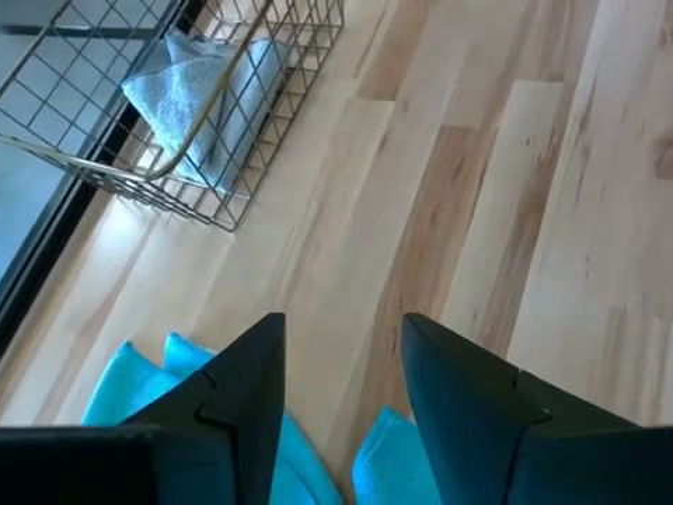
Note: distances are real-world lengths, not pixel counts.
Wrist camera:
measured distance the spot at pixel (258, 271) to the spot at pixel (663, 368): 0.269 m
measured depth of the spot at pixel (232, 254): 0.375 m
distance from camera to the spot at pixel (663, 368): 0.262 m
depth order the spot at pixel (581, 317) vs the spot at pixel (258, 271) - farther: the spot at pixel (258, 271)
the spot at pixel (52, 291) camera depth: 0.414 m
